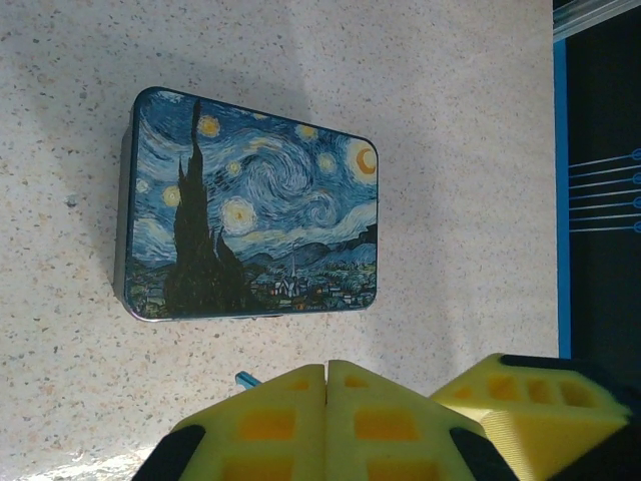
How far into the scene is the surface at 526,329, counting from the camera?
~0.547 meters.
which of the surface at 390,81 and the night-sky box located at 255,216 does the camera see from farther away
The surface at 390,81.
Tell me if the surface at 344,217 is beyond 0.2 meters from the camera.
Yes.
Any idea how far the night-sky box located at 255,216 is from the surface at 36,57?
~0.172 meters.
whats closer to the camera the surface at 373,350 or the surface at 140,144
The surface at 140,144.
